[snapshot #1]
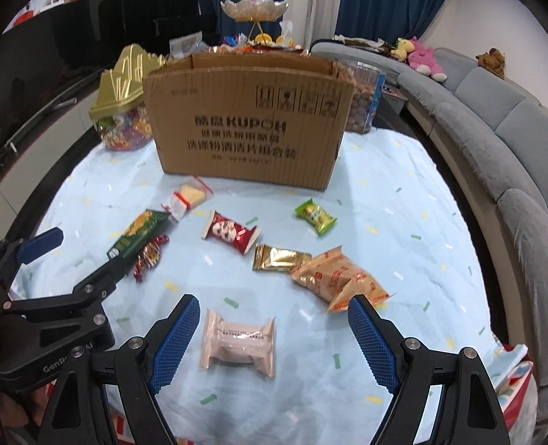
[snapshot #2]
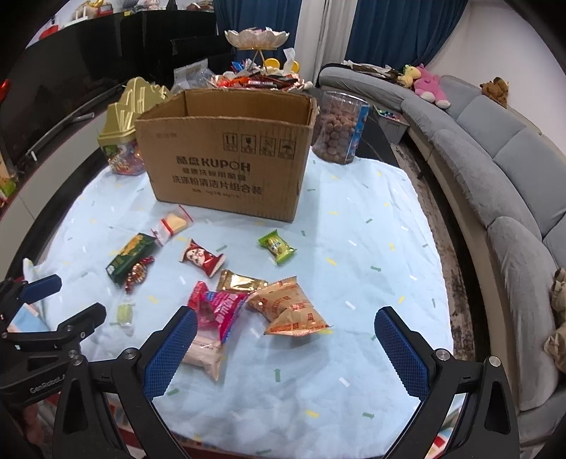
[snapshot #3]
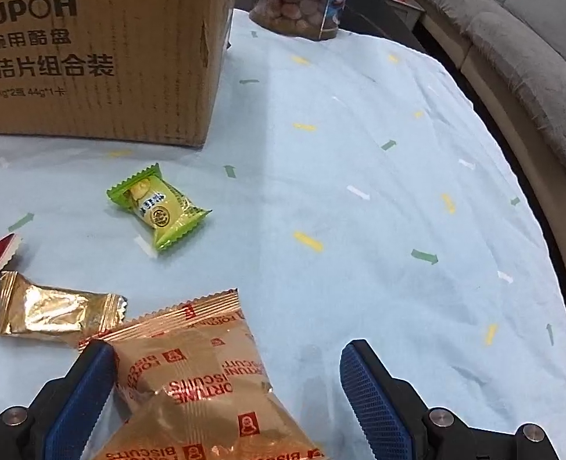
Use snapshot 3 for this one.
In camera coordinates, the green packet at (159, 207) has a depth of 153 mm.
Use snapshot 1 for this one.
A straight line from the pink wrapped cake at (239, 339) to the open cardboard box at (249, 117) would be 210 mm long.
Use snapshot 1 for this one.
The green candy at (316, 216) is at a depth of 251 mm.
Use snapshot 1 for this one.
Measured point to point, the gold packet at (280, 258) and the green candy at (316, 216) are 67 mm apart.
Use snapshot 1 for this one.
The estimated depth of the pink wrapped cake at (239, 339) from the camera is 152 mm.
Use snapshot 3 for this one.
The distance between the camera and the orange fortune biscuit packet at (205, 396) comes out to 89 mm.
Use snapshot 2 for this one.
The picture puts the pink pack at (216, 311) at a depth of 198 mm.
